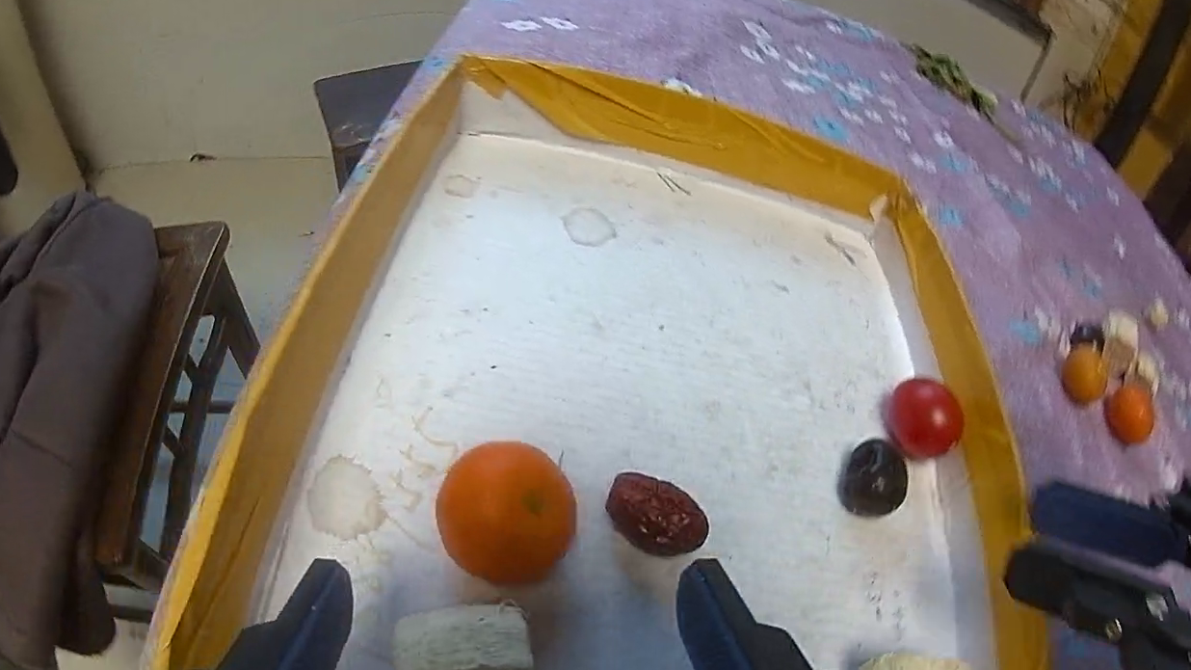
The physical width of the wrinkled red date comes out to 0.020 metres.
